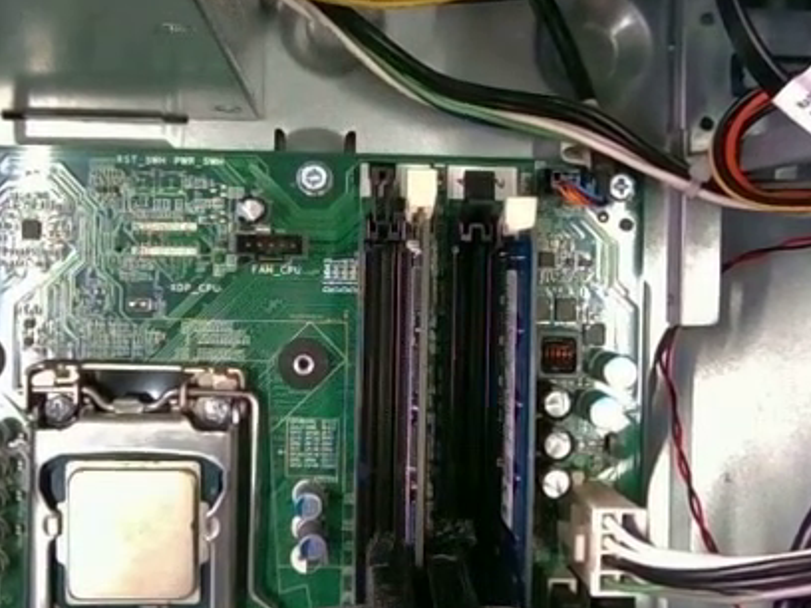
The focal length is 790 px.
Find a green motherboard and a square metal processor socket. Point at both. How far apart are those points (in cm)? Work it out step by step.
Green motherboard: at (54, 408), depth: about 17.9 cm
Square metal processor socket: at (134, 511), depth: about 17.7 cm
Gap across the image: about 3.0 cm
Depth gap = 17.9 - 17.7 = 0.2 cm
Distance = sqrt(gap across the image^2 + depth gap^2) = sqrt(3.0^2 + 0.2^2) = 3.0 cm
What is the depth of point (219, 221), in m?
0.185
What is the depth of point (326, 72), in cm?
19.6
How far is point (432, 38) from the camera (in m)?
0.198
